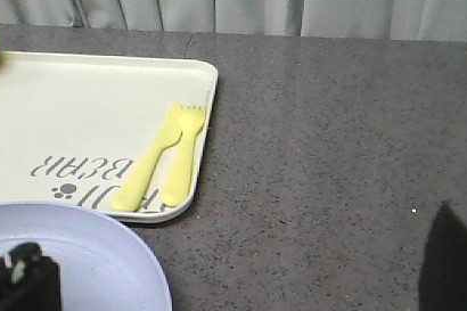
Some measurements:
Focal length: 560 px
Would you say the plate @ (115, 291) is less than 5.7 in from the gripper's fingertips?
no

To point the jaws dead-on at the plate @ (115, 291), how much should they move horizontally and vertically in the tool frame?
3.0 in left and 6.4 in down

